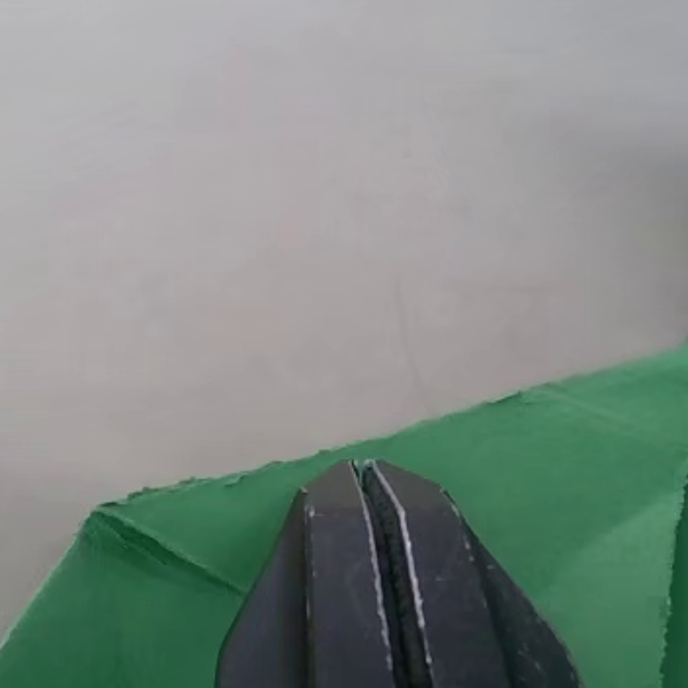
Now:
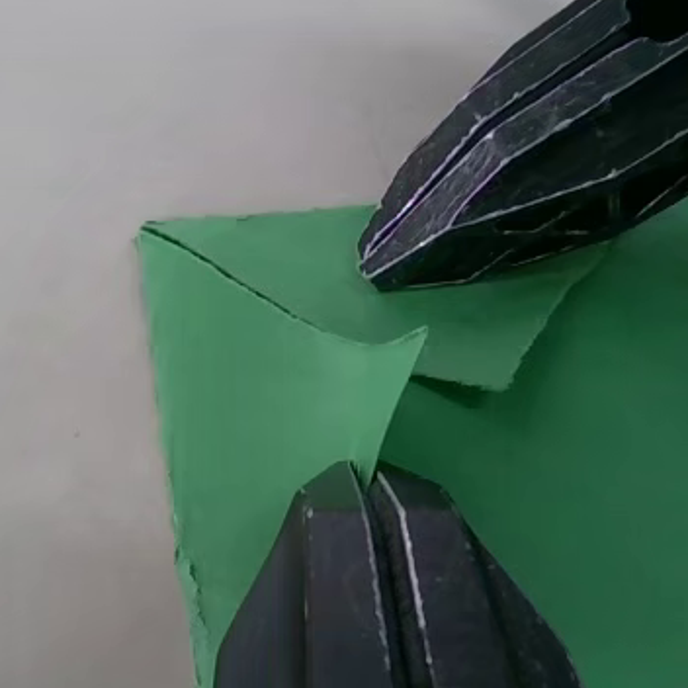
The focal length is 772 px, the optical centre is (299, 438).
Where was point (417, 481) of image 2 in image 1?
on the gripper
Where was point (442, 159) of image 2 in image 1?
moved
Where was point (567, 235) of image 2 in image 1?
moved
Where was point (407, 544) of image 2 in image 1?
on the gripper
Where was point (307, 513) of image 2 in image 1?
on the gripper
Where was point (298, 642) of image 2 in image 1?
on the gripper
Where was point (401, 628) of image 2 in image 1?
on the gripper
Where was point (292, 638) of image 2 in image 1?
on the gripper
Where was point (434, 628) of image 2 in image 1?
on the gripper
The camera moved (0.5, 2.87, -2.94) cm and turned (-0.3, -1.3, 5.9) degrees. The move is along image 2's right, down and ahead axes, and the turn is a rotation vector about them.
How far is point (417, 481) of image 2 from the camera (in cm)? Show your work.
Match in image 1: it moves with the camera, so can't triangulate
Depth ~ 8.3 cm
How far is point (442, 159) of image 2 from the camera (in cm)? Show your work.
Match in image 1: it moved, so can't triangulate
Depth ~ 12.4 cm
